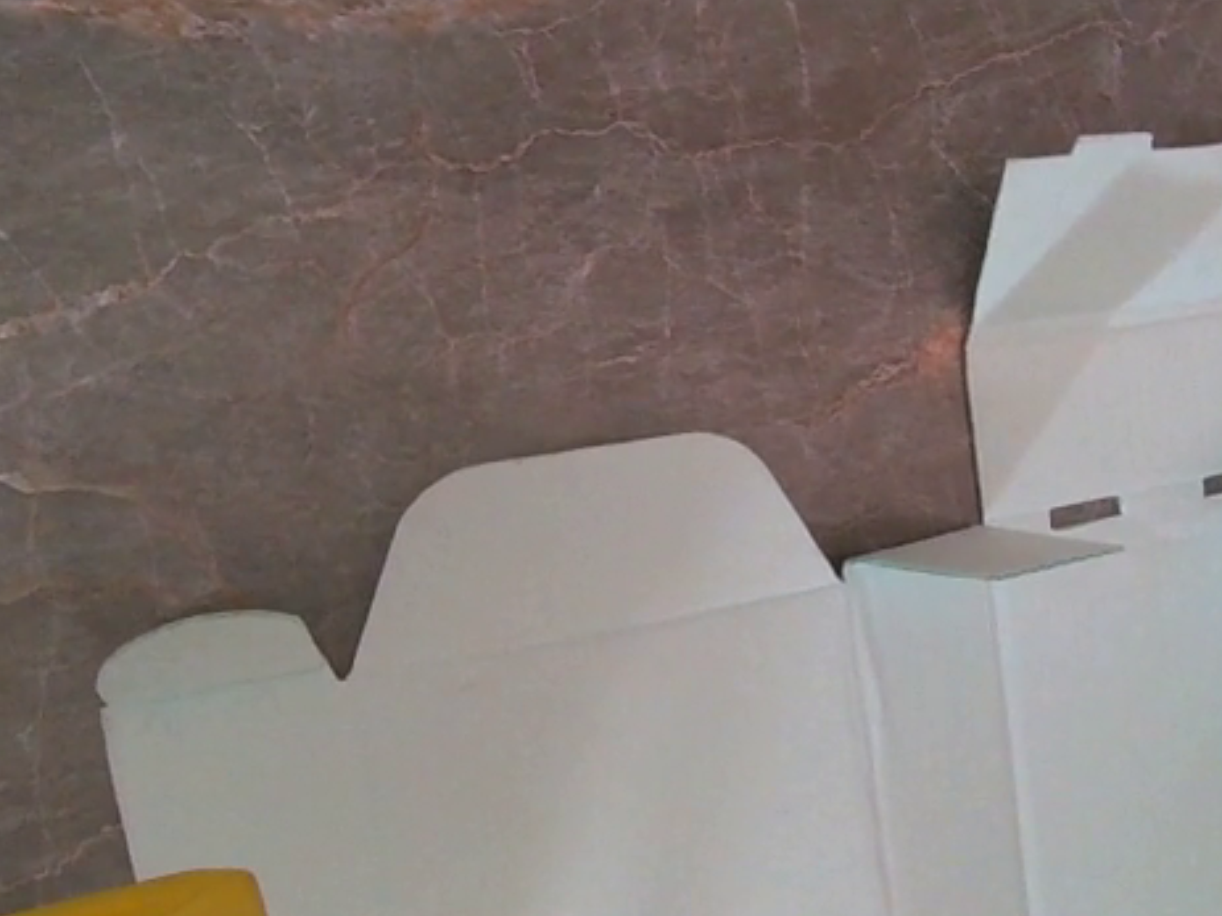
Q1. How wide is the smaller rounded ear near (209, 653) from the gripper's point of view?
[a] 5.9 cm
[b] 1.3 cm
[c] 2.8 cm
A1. b

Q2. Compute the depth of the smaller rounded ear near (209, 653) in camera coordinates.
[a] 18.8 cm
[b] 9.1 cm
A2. a

